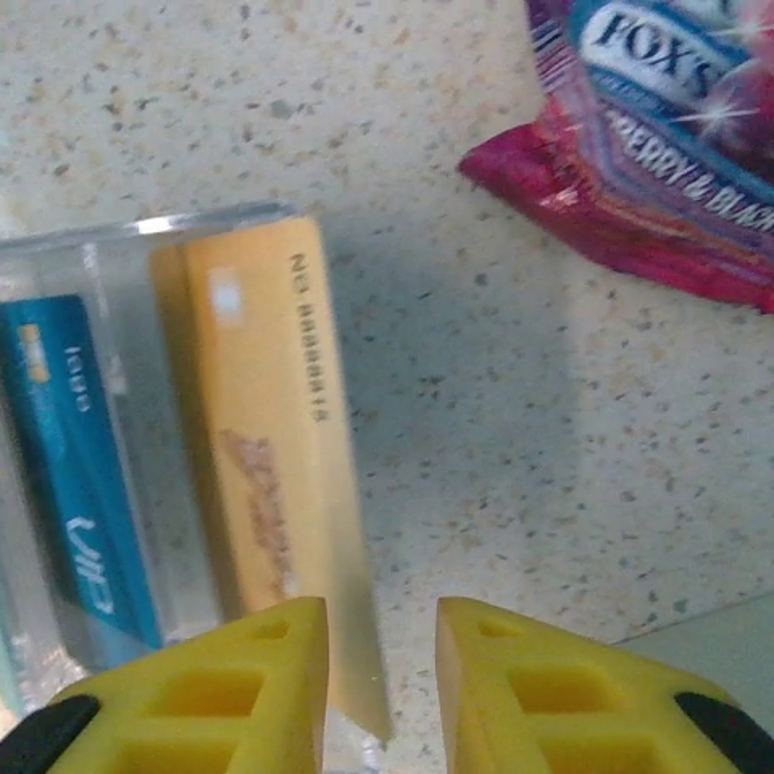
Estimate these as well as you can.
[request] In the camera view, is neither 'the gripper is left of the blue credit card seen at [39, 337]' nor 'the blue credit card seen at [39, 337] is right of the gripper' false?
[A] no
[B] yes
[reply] A
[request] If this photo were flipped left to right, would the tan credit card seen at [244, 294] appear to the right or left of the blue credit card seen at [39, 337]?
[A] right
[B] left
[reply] B
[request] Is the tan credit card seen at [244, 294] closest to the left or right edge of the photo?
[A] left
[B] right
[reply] A
